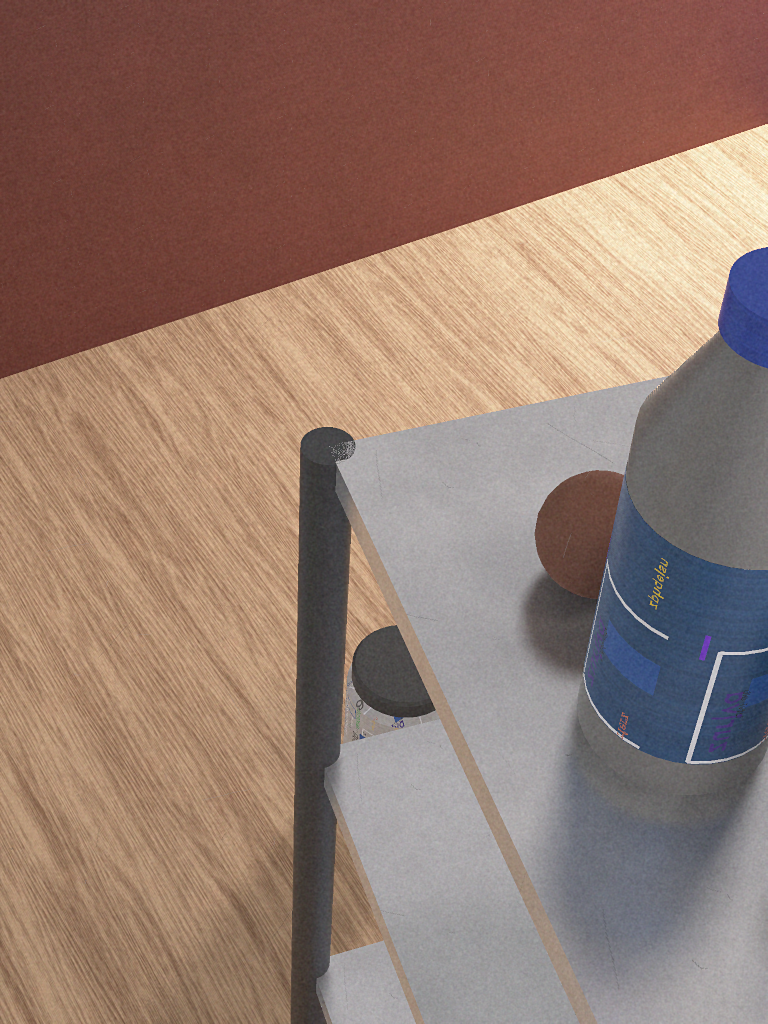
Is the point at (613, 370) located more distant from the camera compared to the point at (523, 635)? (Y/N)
Y
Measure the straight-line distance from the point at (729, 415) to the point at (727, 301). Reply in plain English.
The vector from the point at (729, 415) to the point at (727, 301) has a length of 2.7 cm.
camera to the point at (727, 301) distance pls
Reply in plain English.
Seen from the camera, the point at (727, 301) lies at a depth of 38.2 cm.
